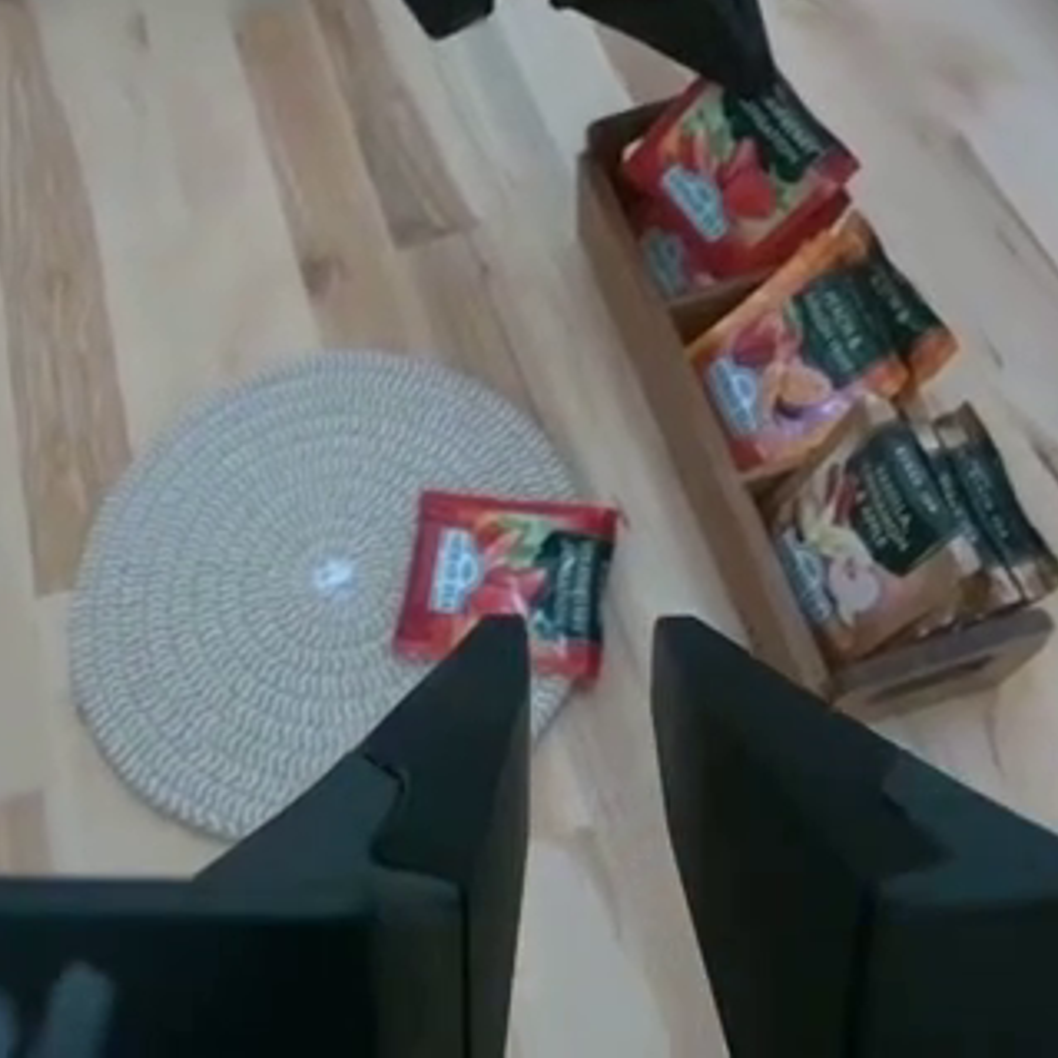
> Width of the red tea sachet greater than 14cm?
no
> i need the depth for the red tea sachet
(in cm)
Somewhere near 41cm.
